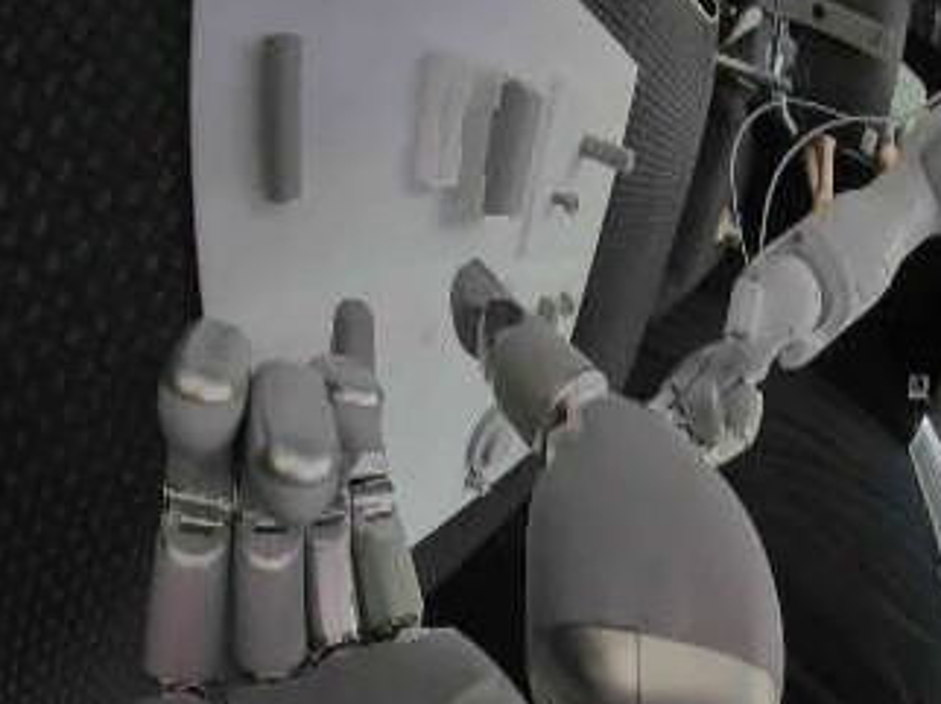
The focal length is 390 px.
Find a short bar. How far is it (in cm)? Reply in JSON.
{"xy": [282, 118], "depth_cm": 12.6}
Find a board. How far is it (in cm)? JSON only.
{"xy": [352, 1], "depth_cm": 13.1}
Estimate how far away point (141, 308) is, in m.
0.132
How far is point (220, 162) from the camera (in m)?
0.128
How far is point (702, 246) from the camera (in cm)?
122.0
